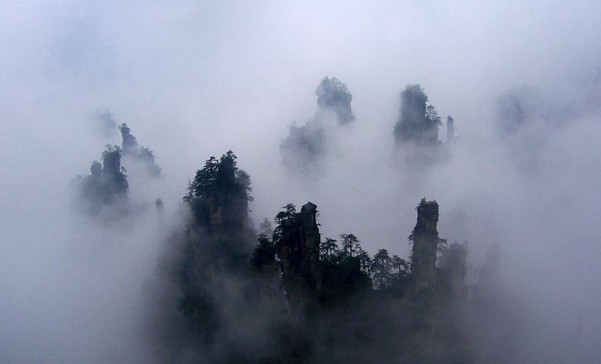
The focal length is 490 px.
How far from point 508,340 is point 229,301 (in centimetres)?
4128

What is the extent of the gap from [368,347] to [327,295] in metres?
8.57

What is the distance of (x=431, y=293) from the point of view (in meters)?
59.7

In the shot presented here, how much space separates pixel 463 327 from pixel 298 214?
1131 inches

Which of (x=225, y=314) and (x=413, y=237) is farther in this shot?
(x=225, y=314)

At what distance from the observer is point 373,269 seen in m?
65.5

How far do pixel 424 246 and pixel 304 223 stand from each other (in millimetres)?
14449

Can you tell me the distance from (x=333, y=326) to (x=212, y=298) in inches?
830

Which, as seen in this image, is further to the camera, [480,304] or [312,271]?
[480,304]

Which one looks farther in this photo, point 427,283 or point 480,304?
point 480,304

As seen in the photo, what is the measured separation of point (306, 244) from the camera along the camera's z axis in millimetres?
59186

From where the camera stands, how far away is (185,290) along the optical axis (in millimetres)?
79854

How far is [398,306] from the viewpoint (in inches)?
2440

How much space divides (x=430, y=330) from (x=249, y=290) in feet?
87.5

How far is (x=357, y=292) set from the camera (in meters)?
63.2

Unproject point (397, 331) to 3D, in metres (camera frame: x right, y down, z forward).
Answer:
(12.19, 18.88, 61.79)

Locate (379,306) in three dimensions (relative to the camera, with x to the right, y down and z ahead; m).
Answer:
(10.16, 16.04, 63.13)

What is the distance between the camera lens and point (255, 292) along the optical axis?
2788 inches

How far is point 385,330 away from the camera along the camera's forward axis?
6266 centimetres

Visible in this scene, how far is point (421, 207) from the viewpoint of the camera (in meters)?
57.9

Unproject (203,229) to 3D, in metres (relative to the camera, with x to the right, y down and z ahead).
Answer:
(-15.69, 7.80, 79.42)
